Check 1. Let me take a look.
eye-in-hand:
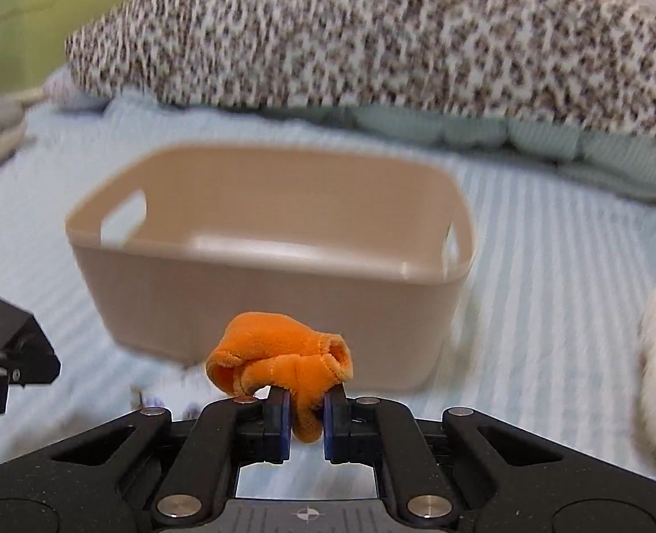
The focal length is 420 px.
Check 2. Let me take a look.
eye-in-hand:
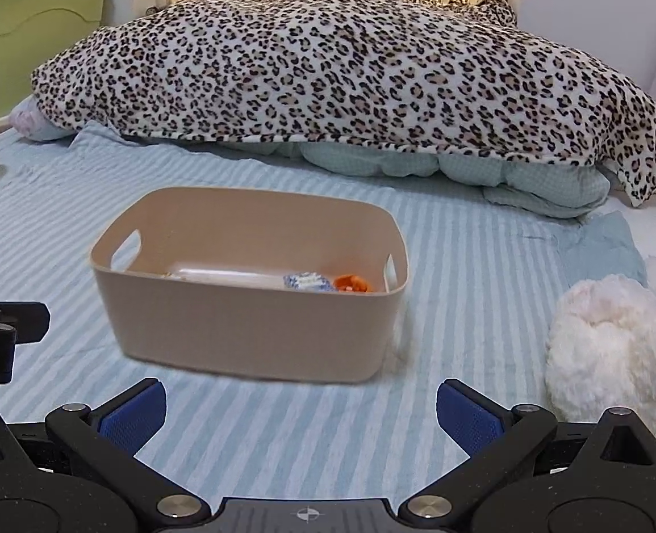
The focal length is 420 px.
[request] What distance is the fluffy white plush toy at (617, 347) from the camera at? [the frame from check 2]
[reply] About 35.0 cm.
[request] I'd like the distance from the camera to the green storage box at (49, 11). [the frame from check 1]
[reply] About 92.2 cm.
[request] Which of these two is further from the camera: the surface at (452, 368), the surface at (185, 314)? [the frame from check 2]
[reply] The surface at (452, 368).
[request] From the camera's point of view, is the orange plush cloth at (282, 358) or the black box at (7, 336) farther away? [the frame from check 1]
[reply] The black box.
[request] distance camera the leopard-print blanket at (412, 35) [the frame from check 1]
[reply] About 63.5 cm.
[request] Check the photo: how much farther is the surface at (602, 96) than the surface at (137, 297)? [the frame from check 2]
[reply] About 31.4 cm.
